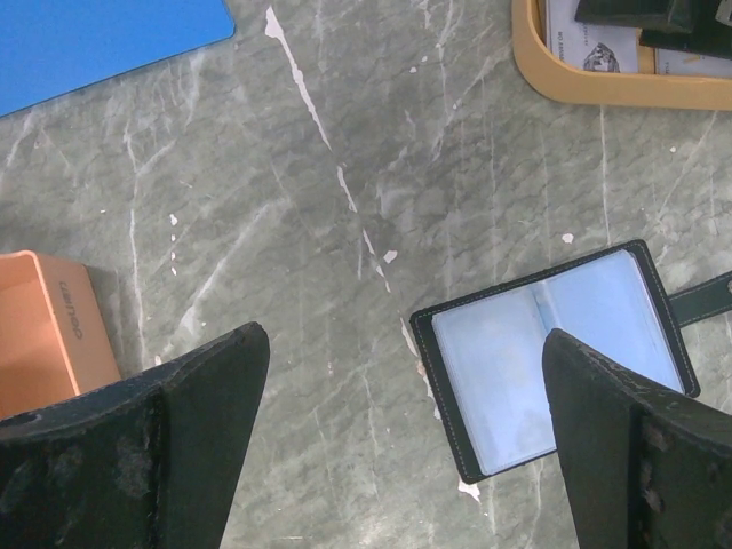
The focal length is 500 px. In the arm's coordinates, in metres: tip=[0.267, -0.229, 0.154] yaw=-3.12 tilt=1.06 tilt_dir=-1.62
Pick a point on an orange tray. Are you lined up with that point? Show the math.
Orange tray: pixel (26, 351)
Spot straight below the gripper: (383, 348)
Gap right in the image ≈ -0.196 m
Gap up in the image ≈ -0.006 m
Image right, in the arm's axes = (cos(yaw), sin(yaw)) = (cos(-3.12), sin(-3.12)) = (-1.000, -0.022)
Image up, in the arm's axes = (-sin(yaw), cos(yaw)) = (0.022, -1.000)
Move = gap right * image right + gap up * image up = -0.196 * (-1.000, -0.022) + (-0.006) * (0.022, -1.000) = (0.196, 0.010) m
Goal = tip + move = (0.267, -0.229) + (0.196, 0.010) = (0.463, -0.219) m
Length of the move = sqrt(0.196^2 + 0.010^2) = 0.196 m
Lined up (within 0.02 m)? 0.196 >= 0.02, so no
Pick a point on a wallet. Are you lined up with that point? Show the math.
Wallet: pixel (598, 297)
Spot straight below the gripper: (383, 348)
Gap right in the image ≈ 0.129 m
Gap up in the image ≈ 0.031 m
Image right, in the arm's axes = (cos(yaw), sin(yaw)) = (cos(-3.12), sin(-3.12)) = (-1.000, -0.022)
Image up, in the arm's axes = (-sin(yaw), cos(yaw)) = (0.022, -1.000)
Move = gap right * image right + gap up * image up = 0.129 * (-1.000, -0.022) + 0.031 * (0.022, -1.000) = (-0.128, -0.034) m
Goal = tip + move = (0.267, -0.229) + (-0.128, -0.034) = (0.139, -0.263) m
Length of the move = sqrt((-0.128)^2 + (-0.034)^2) = 0.132 m
Lined up (within 0.02 m)? 0.132 >= 0.02, so no
